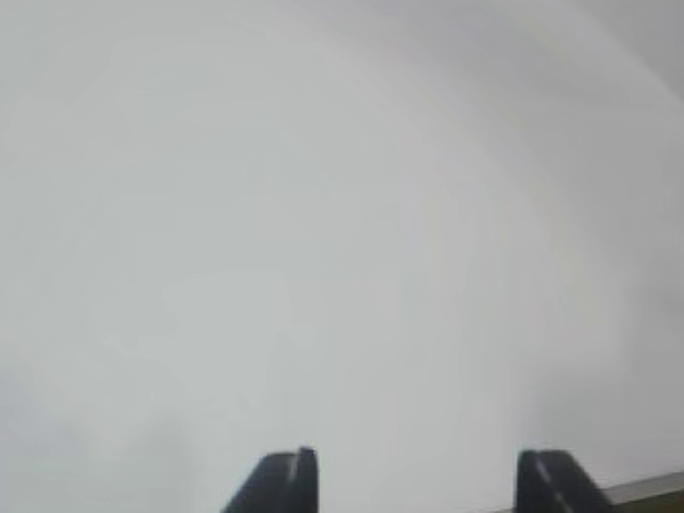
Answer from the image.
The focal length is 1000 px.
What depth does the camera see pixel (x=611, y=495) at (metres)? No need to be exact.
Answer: ~0.34 m
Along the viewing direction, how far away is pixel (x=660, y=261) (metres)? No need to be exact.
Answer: ~0.38 m
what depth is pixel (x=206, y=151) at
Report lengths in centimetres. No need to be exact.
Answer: ~45 cm
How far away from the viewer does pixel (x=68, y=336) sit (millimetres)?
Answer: ~398 mm
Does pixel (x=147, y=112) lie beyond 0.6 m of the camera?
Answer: no
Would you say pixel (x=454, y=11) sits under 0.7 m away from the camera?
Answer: yes
